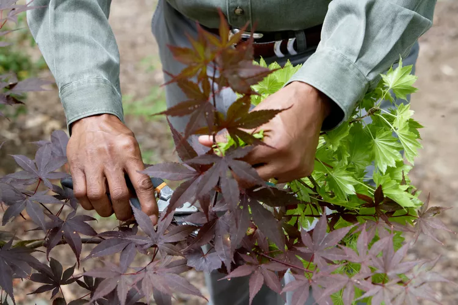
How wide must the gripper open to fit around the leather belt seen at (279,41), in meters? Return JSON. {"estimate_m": 0.040}
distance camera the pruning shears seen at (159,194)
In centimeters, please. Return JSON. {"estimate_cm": 86.6}
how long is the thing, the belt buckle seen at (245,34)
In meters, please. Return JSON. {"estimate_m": 0.054}
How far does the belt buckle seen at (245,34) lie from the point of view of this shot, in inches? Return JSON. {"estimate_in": 40.5}
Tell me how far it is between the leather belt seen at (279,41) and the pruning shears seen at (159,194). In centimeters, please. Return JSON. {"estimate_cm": 35.0}
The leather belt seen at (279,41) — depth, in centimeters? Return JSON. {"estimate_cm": 105.8}
